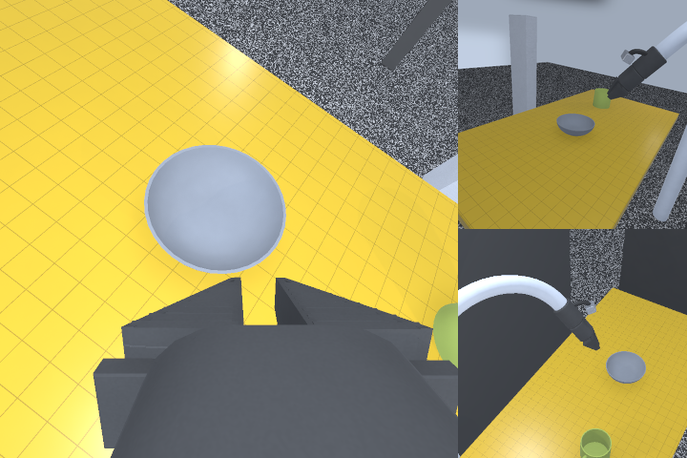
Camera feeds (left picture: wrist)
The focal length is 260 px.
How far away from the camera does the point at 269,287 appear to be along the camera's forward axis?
28.1cm

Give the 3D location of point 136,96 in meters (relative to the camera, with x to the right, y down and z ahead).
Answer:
(-0.117, -0.167, 0.340)

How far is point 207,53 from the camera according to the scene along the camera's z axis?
39.7cm

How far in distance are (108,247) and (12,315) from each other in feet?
0.30

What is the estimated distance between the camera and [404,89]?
168.4 cm

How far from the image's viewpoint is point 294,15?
5.677 ft

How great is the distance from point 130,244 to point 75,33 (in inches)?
12.10

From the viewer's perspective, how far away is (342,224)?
33.2 centimetres

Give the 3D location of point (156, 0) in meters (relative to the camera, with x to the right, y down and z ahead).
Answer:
(-0.114, -0.357, 0.418)

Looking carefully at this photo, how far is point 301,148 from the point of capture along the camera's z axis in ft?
1.20

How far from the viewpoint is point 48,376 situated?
0.712 feet

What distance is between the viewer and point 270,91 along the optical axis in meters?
0.40

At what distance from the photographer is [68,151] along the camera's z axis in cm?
29.3

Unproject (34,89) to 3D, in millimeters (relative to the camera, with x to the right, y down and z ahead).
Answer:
(-225, -162, 314)

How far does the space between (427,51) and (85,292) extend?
2709 millimetres
